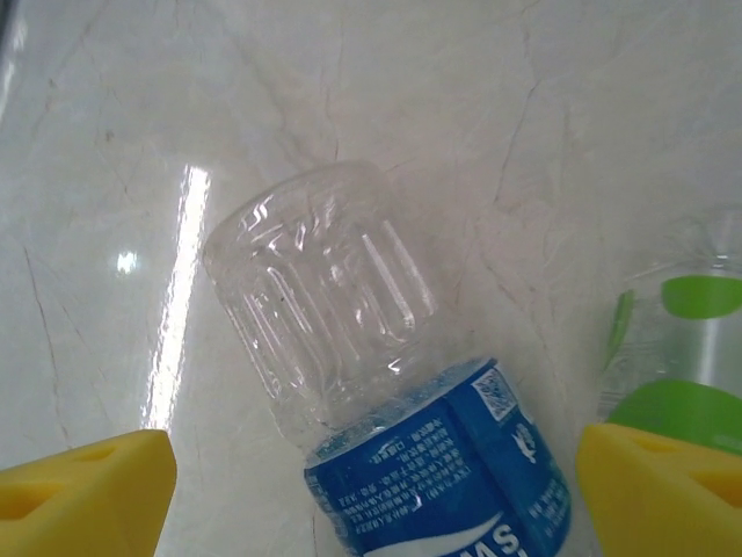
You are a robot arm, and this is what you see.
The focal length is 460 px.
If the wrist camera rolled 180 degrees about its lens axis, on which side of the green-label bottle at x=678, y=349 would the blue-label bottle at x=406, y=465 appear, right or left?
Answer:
right
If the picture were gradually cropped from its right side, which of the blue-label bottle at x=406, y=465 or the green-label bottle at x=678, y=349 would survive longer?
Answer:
the blue-label bottle
